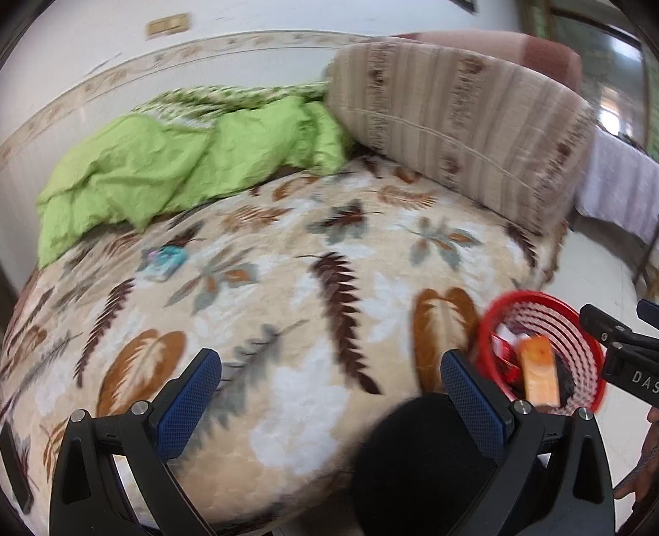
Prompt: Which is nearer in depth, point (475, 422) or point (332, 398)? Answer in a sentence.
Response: In the comparison between point (475, 422) and point (332, 398), the closer to the camera is point (475, 422).

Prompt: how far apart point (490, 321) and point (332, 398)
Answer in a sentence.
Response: The direct distance between point (490, 321) and point (332, 398) works out to 20 centimetres.

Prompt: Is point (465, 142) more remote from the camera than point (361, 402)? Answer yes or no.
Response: yes

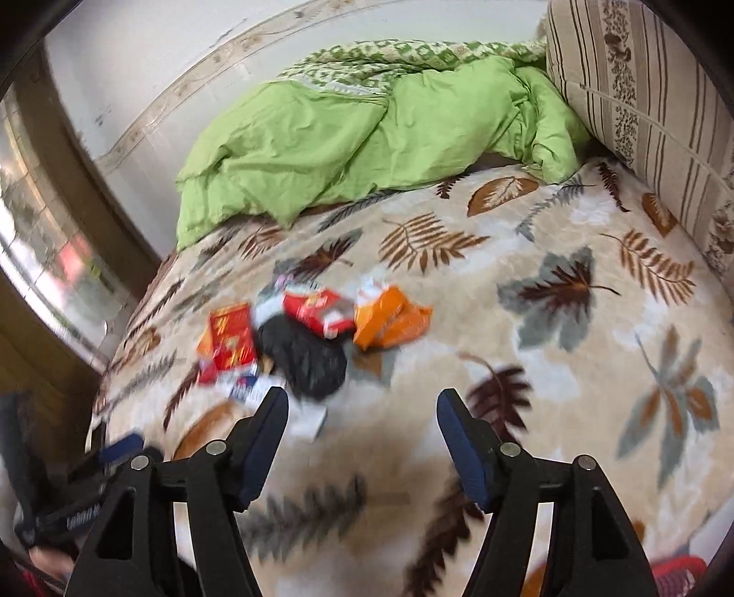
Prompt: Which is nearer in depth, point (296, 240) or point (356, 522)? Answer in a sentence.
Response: In the comparison between point (296, 240) and point (356, 522), the closer to the camera is point (356, 522).

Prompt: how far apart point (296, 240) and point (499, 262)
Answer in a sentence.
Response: The direct distance between point (296, 240) and point (499, 262) works out to 36 centimetres.

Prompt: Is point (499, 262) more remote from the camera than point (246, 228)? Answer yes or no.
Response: no

